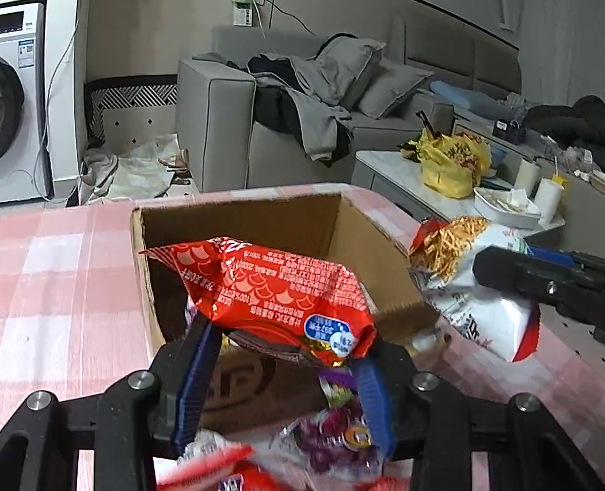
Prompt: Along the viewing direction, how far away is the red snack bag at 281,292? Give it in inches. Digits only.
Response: 4.1

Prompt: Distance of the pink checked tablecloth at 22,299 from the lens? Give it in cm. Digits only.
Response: 40.9

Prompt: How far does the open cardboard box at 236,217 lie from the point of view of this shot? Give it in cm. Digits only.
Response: 49.0

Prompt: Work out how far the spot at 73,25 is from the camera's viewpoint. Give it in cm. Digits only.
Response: 163.4

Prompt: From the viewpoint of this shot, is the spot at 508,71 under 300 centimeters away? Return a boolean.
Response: False

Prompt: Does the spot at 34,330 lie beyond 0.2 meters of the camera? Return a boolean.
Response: True

